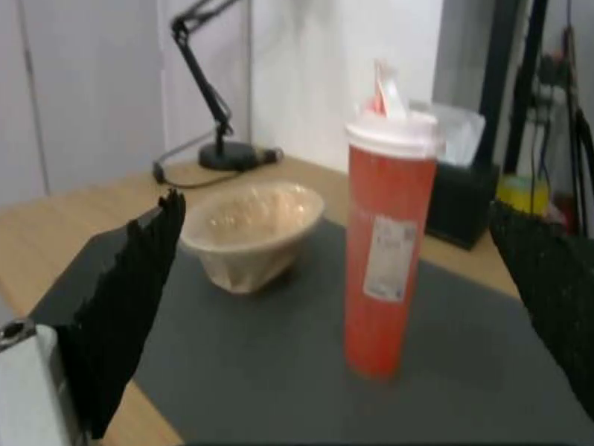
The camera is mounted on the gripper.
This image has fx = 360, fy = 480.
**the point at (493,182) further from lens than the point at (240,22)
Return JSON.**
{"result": false}

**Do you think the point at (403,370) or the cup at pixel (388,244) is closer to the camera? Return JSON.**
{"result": "cup at pixel (388,244)"}

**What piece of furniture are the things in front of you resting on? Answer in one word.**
Table

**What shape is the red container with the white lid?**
A tall, slightly tapered cylinder

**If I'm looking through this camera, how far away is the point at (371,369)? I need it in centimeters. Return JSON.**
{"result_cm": 35.7}

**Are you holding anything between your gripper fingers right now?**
No, nothing is gripped between my fingers.

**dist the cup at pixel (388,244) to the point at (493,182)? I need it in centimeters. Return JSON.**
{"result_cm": 40.8}

